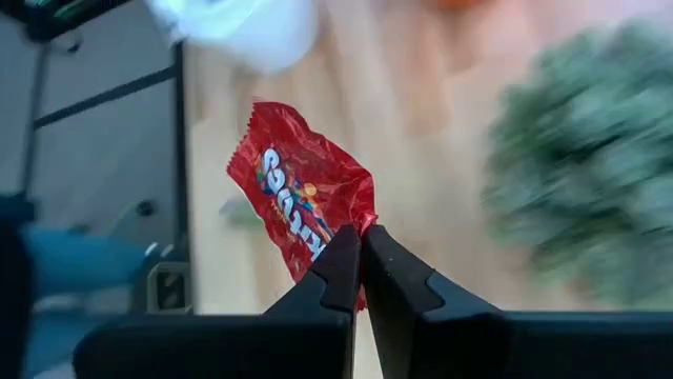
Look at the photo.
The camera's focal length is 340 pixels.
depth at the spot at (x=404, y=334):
64 mm.
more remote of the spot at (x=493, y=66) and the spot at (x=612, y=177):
The spot at (x=493, y=66).
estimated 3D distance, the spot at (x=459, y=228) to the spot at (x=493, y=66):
147 mm.
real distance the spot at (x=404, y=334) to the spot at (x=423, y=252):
224 mm.
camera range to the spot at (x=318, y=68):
356 mm.
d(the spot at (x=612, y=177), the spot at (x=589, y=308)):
148 mm.
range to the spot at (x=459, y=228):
275 mm.
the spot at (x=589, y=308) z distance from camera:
236 mm.
